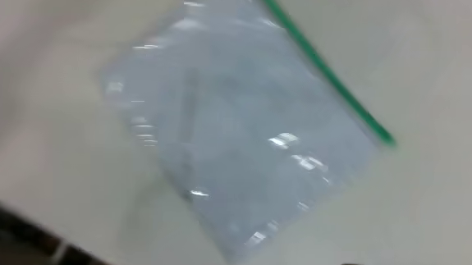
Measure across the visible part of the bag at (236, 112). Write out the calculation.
Real span ~ 29.5 cm
Opposite edges: (164, 27), (314, 203)
Apparent span = sqrt((314 - 164)**2 + (203 - 27)**2) = 231 px
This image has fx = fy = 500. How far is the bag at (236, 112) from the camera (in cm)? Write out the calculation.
Distance from the camera = focal length * real span / apparent span = 500 * 29.5 / 231 = 63.9 cm
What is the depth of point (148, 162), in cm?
62.0
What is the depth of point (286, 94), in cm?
60.4
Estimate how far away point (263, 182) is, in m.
0.586
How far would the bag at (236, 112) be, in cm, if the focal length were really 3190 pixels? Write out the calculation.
Distance from the camera = focal length * real span / apparent span = 3190 * 29.5 / 231 = 407.4 cm
